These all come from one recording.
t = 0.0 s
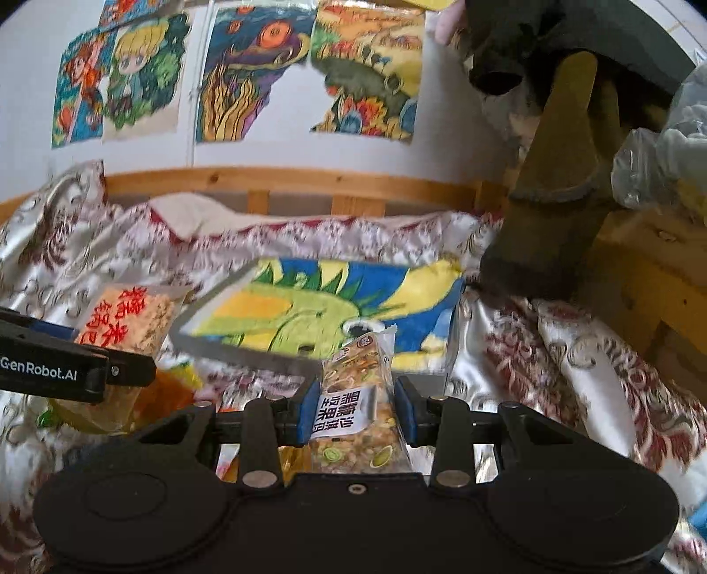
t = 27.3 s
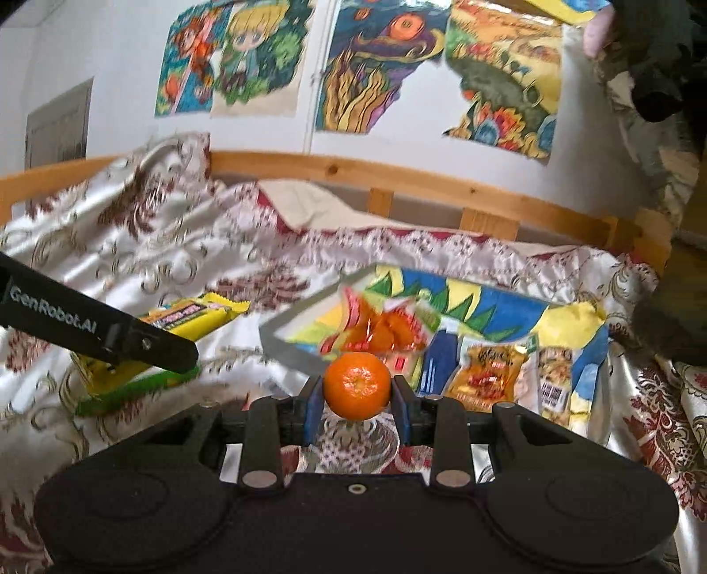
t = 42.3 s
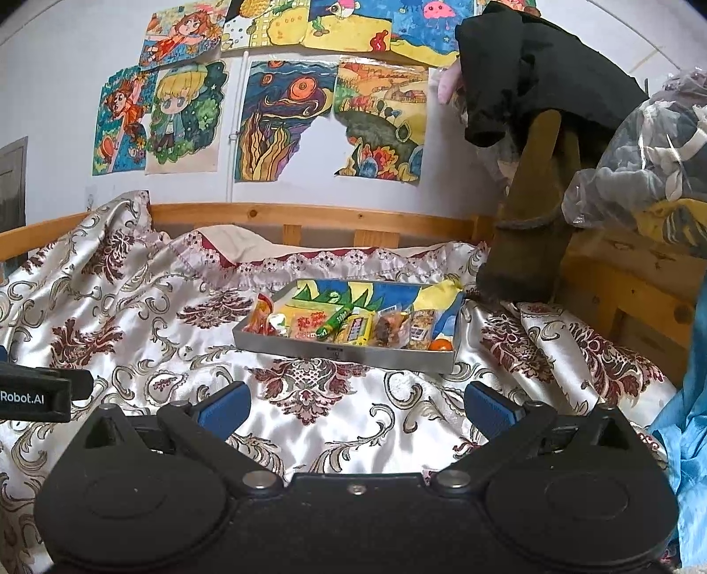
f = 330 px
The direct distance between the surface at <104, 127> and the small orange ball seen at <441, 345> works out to 1224 mm.
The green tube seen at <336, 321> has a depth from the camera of 541 mm.
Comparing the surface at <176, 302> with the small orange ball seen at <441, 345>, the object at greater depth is the surface at <176, 302>.
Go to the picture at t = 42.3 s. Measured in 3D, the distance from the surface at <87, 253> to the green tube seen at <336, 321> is 522 mm.
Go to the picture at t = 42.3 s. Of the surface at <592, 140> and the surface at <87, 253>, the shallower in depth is the surface at <592, 140>.
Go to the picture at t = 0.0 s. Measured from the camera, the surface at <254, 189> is 687 mm away.
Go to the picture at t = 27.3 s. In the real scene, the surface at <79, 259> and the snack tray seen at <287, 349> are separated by 361 mm, point to point.
